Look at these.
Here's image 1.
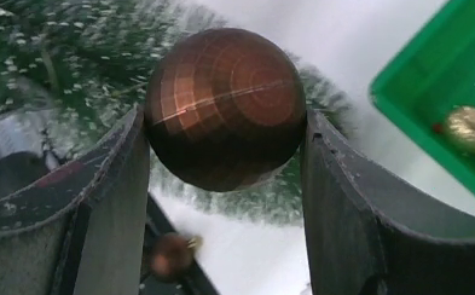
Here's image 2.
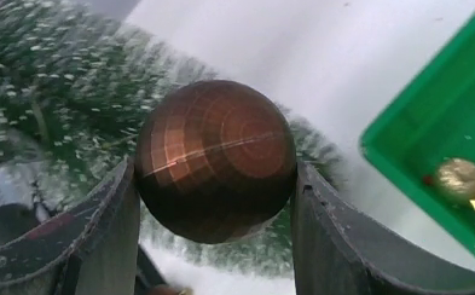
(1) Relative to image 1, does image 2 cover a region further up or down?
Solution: Up
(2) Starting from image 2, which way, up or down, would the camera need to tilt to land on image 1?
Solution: Down
